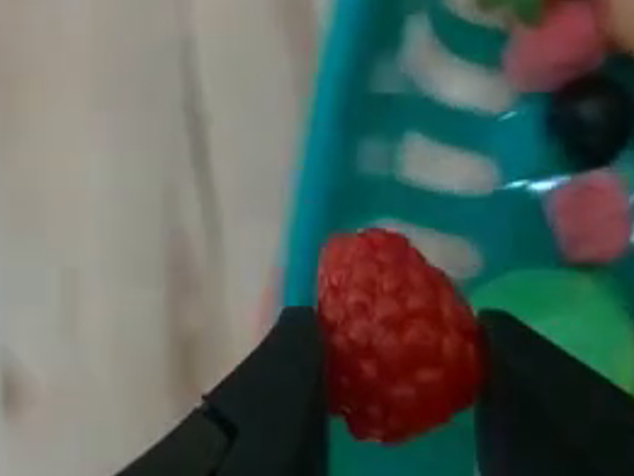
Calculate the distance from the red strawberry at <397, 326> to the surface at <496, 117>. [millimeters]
Approx. 169 millimeters
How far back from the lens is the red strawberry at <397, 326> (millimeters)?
Approx. 99 millimeters
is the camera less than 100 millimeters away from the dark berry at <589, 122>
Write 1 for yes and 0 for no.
0
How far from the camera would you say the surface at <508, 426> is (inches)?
Approx. 3.4 inches
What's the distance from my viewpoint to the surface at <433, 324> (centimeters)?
Approx. 9.9 centimeters
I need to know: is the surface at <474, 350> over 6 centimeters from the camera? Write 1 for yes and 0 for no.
1
